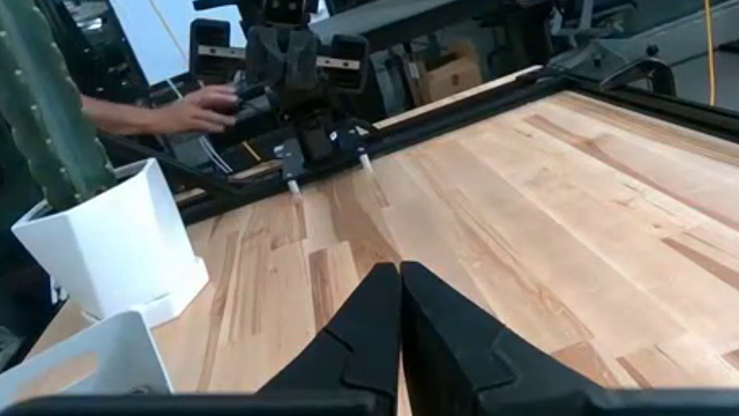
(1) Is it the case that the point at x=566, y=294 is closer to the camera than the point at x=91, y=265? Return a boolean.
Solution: True
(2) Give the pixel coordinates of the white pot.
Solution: x=99, y=225
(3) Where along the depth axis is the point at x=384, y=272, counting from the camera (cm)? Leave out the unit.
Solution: 9.7
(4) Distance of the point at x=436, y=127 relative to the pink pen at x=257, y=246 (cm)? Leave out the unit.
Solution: Not in this picture.
